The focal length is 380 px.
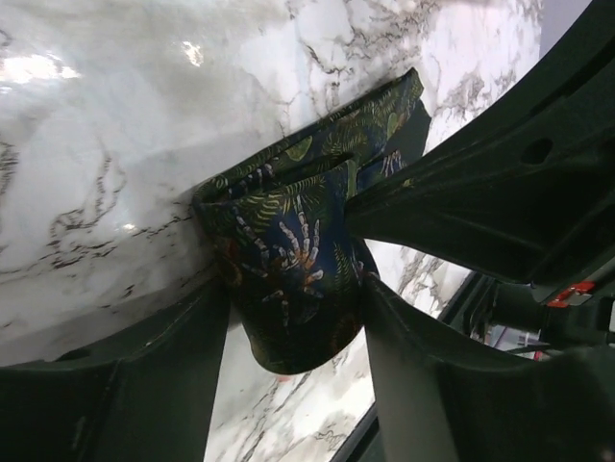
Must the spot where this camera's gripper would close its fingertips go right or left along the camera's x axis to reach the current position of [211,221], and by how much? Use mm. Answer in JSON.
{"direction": "left", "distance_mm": 27}

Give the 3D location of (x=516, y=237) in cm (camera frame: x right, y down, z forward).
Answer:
(7.7, 0.1, 14.0)

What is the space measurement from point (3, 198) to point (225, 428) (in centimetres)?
12.7

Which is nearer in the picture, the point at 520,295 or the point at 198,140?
the point at 198,140

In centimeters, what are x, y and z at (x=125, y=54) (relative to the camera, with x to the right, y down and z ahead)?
(-5.6, -5.5, 11.3)

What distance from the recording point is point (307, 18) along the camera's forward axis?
17.2 cm

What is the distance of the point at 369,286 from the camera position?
0.423ft

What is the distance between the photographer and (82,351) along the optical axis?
0.251 ft

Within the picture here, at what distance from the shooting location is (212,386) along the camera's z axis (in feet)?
0.395

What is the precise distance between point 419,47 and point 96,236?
24.3cm

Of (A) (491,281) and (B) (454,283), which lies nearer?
(B) (454,283)

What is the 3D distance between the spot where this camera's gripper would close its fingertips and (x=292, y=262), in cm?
2.3

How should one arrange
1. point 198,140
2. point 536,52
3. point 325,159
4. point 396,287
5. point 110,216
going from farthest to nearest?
point 536,52
point 396,287
point 325,159
point 198,140
point 110,216

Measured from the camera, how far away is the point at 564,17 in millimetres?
586

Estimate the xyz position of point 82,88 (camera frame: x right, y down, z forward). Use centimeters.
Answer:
(-6.4, -4.2, 10.5)

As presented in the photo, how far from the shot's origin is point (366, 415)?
0.921 ft

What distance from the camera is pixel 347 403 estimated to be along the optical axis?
0.254 m

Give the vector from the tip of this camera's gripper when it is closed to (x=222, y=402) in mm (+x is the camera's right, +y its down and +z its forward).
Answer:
(-32, 55, 15)

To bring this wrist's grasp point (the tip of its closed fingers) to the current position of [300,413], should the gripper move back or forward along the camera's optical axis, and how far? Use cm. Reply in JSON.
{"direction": "forward", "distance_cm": 6.3}

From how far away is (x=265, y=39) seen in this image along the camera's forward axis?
154 millimetres

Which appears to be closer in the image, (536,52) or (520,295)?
(520,295)

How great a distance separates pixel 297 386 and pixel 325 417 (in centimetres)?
4.5

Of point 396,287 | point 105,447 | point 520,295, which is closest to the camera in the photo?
point 105,447

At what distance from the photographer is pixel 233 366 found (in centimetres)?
16.6

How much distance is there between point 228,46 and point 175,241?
0.247ft

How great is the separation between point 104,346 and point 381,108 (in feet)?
0.580
